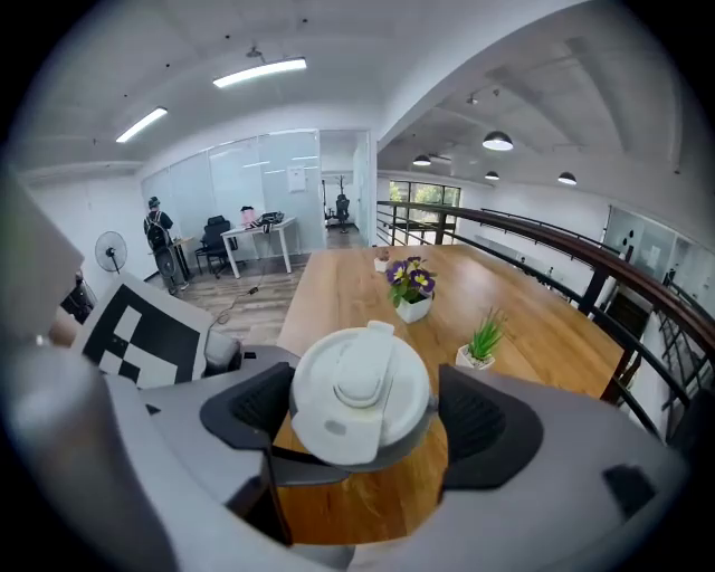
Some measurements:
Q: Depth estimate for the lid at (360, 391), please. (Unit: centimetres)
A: It's roughly 6.5 cm from the lens.
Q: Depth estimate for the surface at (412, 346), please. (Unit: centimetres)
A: It's roughly 32.7 cm from the lens.
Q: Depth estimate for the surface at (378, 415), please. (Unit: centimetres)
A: It's roughly 6.3 cm from the lens.
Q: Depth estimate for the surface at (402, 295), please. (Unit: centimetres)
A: It's roughly 33.7 cm from the lens.
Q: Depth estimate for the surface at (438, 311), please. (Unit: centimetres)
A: It's roughly 42.3 cm from the lens.
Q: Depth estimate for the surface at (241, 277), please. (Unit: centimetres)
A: It's roughly 237.6 cm from the lens.
